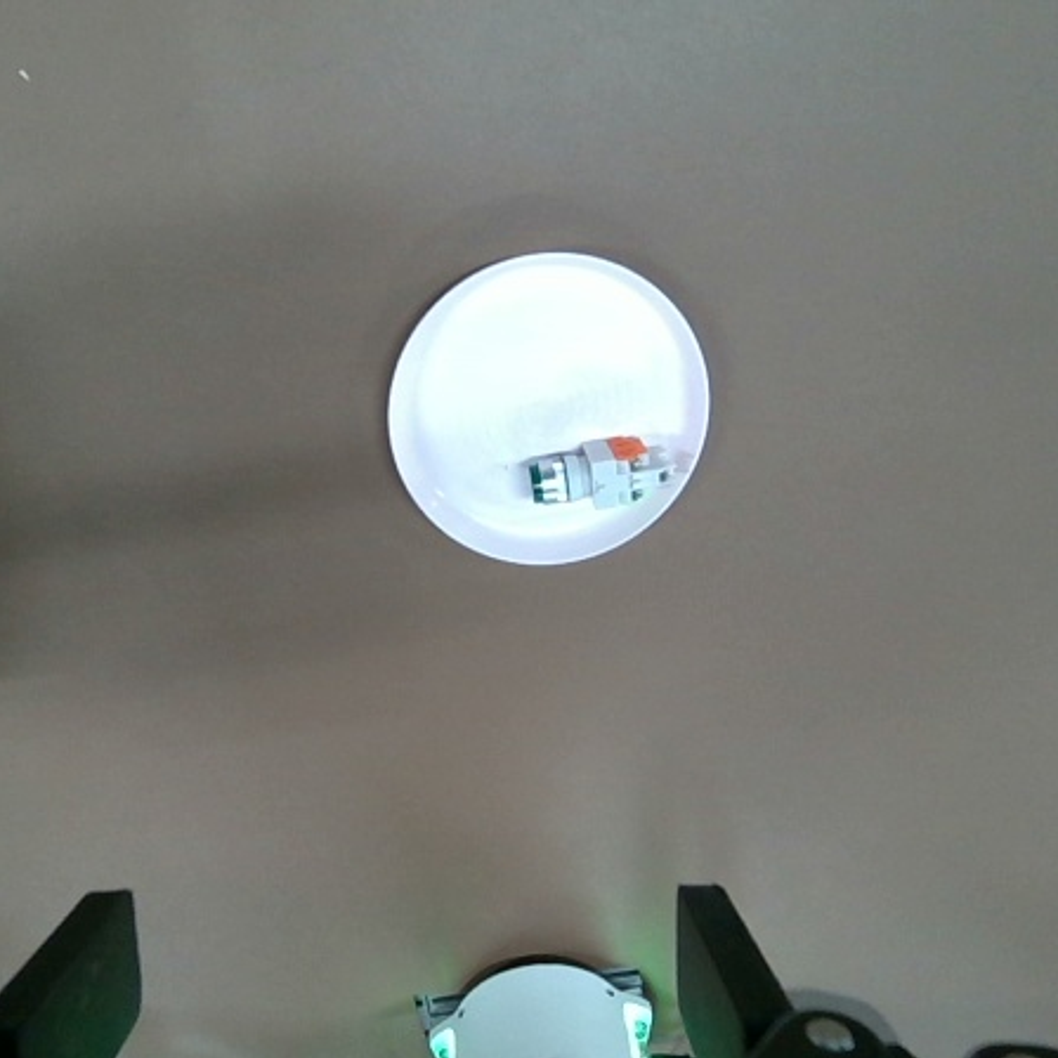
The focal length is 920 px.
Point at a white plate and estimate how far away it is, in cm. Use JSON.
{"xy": [553, 353], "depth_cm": 52.3}
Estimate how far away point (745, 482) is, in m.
0.568
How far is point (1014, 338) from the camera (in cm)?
53.4
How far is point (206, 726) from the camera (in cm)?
62.8
